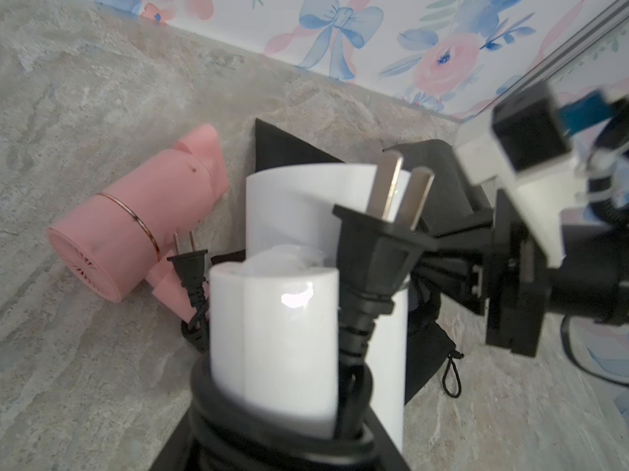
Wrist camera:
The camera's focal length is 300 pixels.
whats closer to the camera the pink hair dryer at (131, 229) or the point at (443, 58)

the pink hair dryer at (131, 229)

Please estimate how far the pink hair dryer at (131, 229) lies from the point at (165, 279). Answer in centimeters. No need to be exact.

4 centimeters

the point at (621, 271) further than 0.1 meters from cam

yes

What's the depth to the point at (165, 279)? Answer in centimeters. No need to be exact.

22 centimeters

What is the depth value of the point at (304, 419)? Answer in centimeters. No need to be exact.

6 centimeters

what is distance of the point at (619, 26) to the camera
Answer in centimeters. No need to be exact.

66 centimeters

